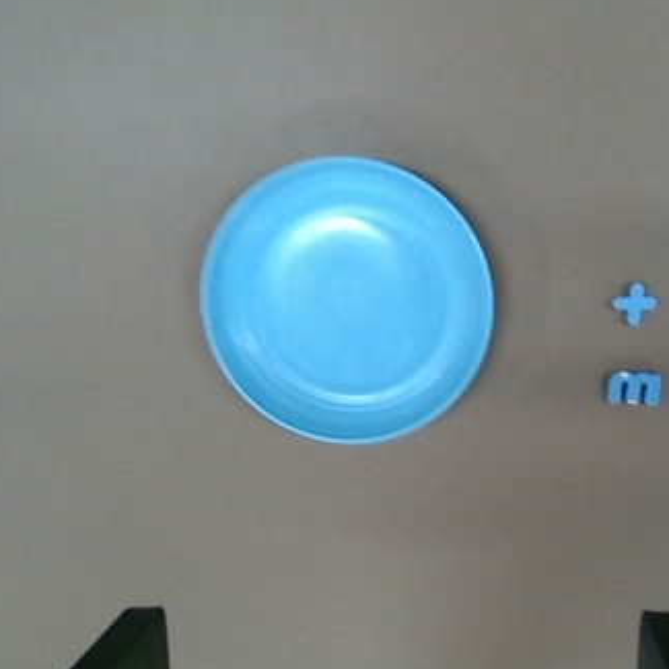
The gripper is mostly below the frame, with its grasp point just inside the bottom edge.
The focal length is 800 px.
The distance separating the blue plus near (x=637, y=303) from the fingertips is 0.43 m.
Before approaching the blue plate near (x=344, y=283), the arm must first move 0.07 m left and 0.08 m up.
The approach-axis offset between the TCP and the blue plate near (x=344, y=283) is 0.41 m.
